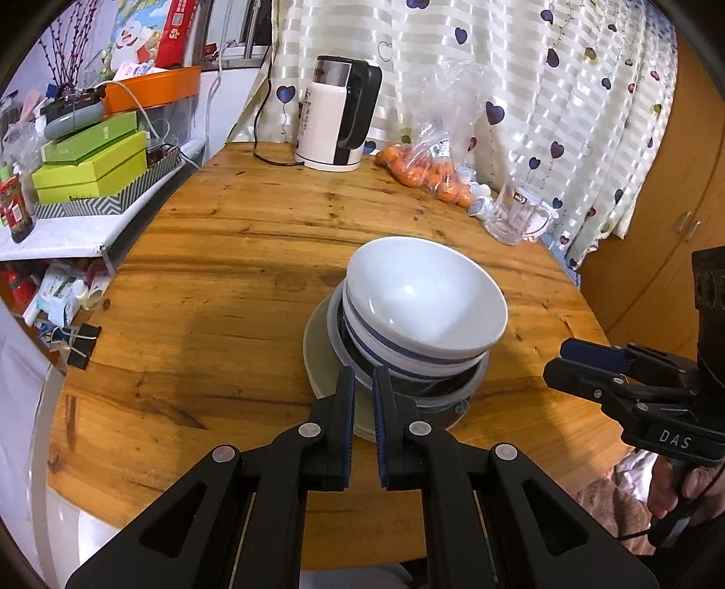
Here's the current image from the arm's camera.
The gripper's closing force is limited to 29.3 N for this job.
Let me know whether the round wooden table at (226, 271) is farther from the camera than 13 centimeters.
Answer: yes
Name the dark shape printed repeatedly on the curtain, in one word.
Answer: hearts
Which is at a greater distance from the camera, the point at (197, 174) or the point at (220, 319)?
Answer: the point at (197, 174)
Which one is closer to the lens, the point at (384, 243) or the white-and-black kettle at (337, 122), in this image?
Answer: the point at (384, 243)
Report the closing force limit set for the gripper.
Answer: 29.3 N
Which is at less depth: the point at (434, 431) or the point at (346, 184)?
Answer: the point at (434, 431)
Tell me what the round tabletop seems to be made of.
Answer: wood
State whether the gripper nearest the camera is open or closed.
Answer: open
